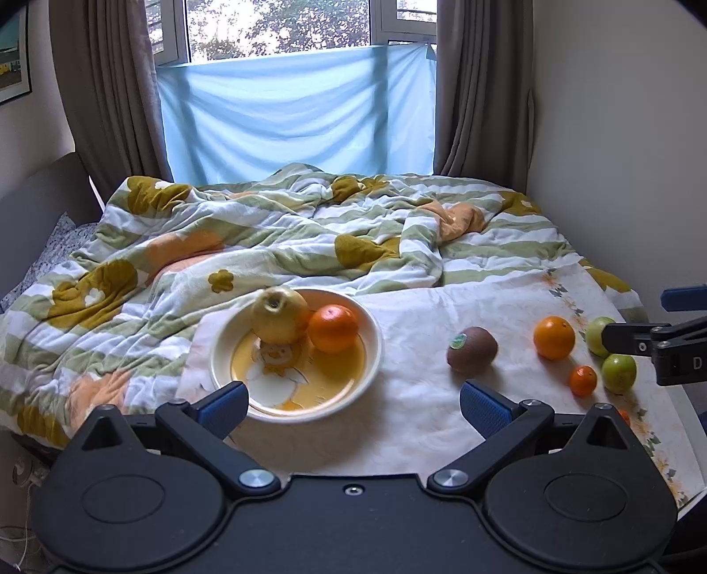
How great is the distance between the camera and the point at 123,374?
58.6 cm

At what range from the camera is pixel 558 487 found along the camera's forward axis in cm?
5.1

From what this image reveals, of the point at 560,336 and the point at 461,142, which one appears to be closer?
the point at 560,336

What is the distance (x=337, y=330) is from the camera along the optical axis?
0.36 m

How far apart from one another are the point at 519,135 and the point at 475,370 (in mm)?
1331

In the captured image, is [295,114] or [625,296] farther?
[295,114]

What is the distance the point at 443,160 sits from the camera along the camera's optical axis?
138.8 centimetres

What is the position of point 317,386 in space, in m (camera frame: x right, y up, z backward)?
(-0.039, -0.083, -0.346)

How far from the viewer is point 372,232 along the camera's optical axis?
37.35 inches

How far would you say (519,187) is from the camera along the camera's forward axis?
1332 mm

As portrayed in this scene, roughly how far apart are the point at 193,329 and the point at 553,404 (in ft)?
2.30

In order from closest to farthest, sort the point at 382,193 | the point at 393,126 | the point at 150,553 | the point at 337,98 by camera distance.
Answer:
the point at 150,553 → the point at 382,193 → the point at 337,98 → the point at 393,126

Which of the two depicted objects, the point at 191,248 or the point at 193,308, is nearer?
the point at 193,308

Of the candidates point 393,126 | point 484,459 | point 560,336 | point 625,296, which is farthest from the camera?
point 393,126

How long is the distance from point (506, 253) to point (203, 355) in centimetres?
82.1

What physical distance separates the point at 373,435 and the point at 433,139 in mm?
1528

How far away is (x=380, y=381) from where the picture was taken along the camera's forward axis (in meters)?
0.35

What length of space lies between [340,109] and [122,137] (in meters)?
1.00

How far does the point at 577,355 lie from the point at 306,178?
3.584ft

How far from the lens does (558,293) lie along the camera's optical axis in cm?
45.9

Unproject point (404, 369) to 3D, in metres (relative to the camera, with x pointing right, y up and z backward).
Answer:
(0.058, -0.069, -0.367)

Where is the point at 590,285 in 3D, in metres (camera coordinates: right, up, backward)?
(0.401, 0.041, -0.453)

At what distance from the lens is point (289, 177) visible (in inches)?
47.07
